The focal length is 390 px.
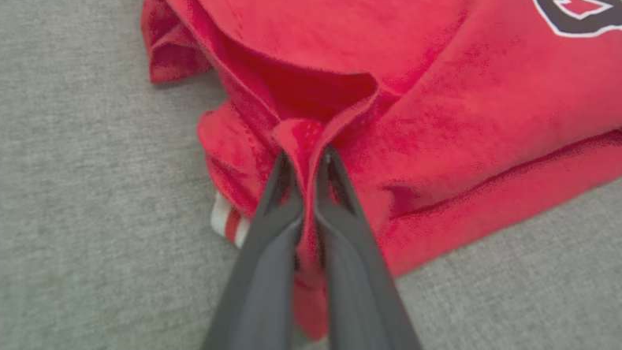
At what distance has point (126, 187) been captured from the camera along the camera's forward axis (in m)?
0.12

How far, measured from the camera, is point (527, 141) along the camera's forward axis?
122mm

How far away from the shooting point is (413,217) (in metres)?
0.12

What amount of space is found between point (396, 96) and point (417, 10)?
46 mm

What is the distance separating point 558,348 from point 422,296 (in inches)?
1.75

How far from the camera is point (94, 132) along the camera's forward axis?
0.12 meters

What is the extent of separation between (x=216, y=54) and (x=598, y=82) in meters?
0.14

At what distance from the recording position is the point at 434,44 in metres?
0.13

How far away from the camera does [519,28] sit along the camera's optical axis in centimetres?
13.8

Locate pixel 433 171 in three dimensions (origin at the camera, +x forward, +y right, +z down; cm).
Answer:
(11.2, 3.6, -0.1)

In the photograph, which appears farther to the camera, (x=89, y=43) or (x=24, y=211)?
(x=89, y=43)

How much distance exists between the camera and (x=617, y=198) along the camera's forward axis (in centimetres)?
15.7

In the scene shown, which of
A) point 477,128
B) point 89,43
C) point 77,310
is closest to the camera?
point 77,310

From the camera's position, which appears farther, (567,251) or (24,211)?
(567,251)

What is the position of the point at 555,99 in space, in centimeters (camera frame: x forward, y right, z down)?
(12.6, 8.3, -2.5)

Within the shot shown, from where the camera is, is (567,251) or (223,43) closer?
(223,43)

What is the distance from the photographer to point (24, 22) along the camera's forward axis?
140 mm

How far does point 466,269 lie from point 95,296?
106mm

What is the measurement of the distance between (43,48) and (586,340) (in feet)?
0.68

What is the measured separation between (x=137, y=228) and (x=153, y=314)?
0.077 ft

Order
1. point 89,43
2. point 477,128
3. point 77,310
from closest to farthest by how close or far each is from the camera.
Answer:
point 77,310, point 477,128, point 89,43

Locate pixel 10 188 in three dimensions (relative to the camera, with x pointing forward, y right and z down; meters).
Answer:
(0.108, -0.083, 0.004)

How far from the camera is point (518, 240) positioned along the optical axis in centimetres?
13.6
